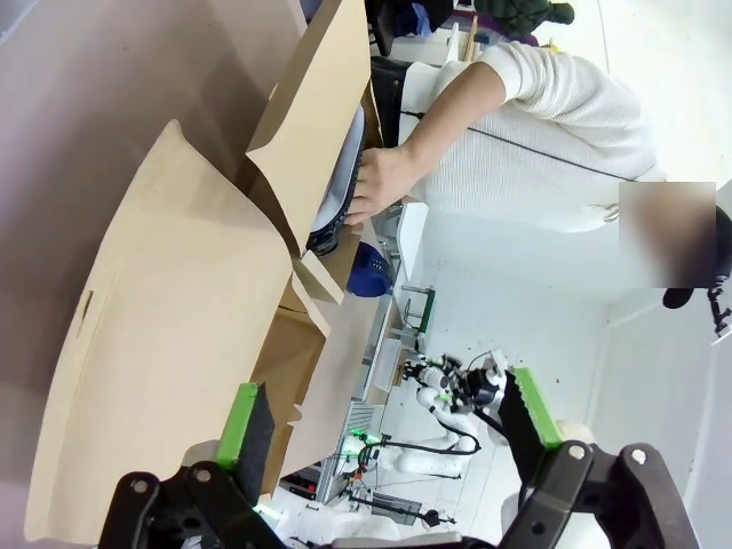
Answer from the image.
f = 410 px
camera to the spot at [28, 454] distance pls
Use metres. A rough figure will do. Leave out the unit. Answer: 0.2
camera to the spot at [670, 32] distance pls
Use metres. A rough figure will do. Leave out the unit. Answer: 2.0
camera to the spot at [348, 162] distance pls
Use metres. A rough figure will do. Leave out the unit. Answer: 0.4
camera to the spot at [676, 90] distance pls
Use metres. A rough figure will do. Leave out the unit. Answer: 2.1
